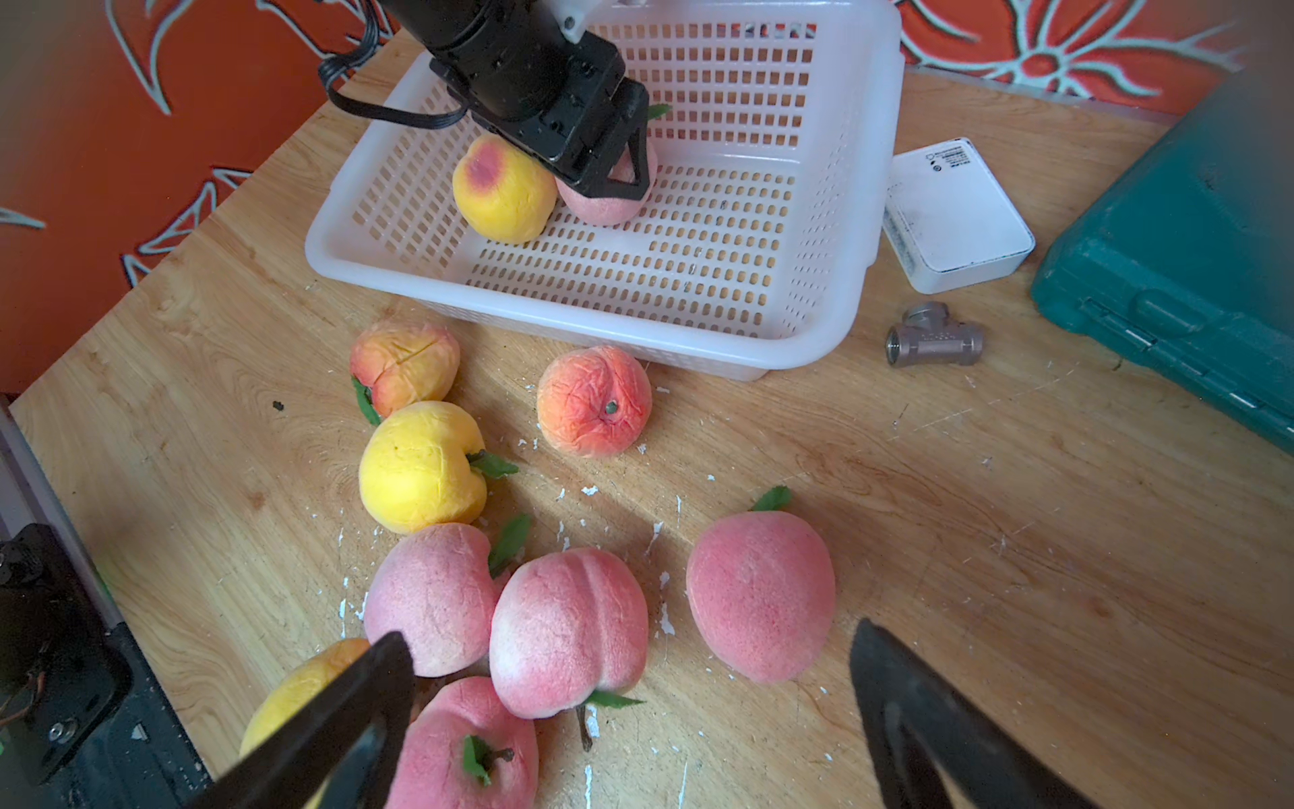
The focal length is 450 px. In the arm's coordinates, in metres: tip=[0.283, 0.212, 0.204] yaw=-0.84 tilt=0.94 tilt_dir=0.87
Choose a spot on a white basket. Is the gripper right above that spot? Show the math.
White basket: pixel (721, 284)
Going straight down, the gripper lands at: (697, 645)
Gap right in the image: about 0.031 m
Gap up in the image: about 0.229 m
Image right, in the arm's axes = (cos(yaw), sin(yaw)) = (cos(-0.84), sin(-0.84)) = (0.667, -0.745)
Image up, in the arm's axes = (-sin(yaw), cos(yaw)) = (0.745, 0.667)
Move = gap right * image right + gap up * image up = 0.031 * (0.667, -0.745) + 0.229 * (0.745, 0.667) = (0.191, 0.130) m
Goal = tip + move = (0.283, 0.212) + (0.191, 0.130) = (0.474, 0.342) m
Length of the move = sqrt(0.191^2 + 0.130^2) = 0.231 m
Lined up (within 0.02 m)? 0.231 >= 0.02, so no
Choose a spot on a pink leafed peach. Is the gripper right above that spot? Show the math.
Pink leafed peach: pixel (595, 389)
Going straight down, the gripper lands at: (697, 645)
Gap right in the image: about -0.049 m
Gap up in the image: about 0.124 m
Image right, in the arm's axes = (cos(yaw), sin(yaw)) = (cos(-0.84), sin(-0.84)) = (0.667, -0.745)
Image up, in the arm's axes = (-sin(yaw), cos(yaw)) = (0.745, 0.667)
Move = gap right * image right + gap up * image up = -0.049 * (0.667, -0.745) + 0.124 * (0.745, 0.667) = (0.060, 0.119) m
Goal = tip + move = (0.283, 0.212) + (0.060, 0.119) = (0.343, 0.331) m
Length of the move = sqrt(0.060^2 + 0.119^2) = 0.133 m
Lined up (within 0.02 m)? 0.133 >= 0.02, so no
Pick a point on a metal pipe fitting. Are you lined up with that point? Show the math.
Metal pipe fitting: pixel (927, 338)
Going straight down, the gripper lands at: (697, 645)
Gap right in the image: about 0.153 m
Gap up in the image: about 0.160 m
Image right, in the arm's axes = (cos(yaw), sin(yaw)) = (cos(-0.84), sin(-0.84)) = (0.667, -0.745)
Image up, in the arm's axes = (-sin(yaw), cos(yaw)) = (0.745, 0.667)
Move = gap right * image right + gap up * image up = 0.153 * (0.667, -0.745) + 0.160 * (0.745, 0.667) = (0.221, -0.007) m
Goal = tip + move = (0.283, 0.212) + (0.221, -0.007) = (0.504, 0.205) m
Length of the move = sqrt(0.221^2 + (-0.007)^2) = 0.221 m
Lined up (within 0.02 m)? 0.221 >= 0.02, so no
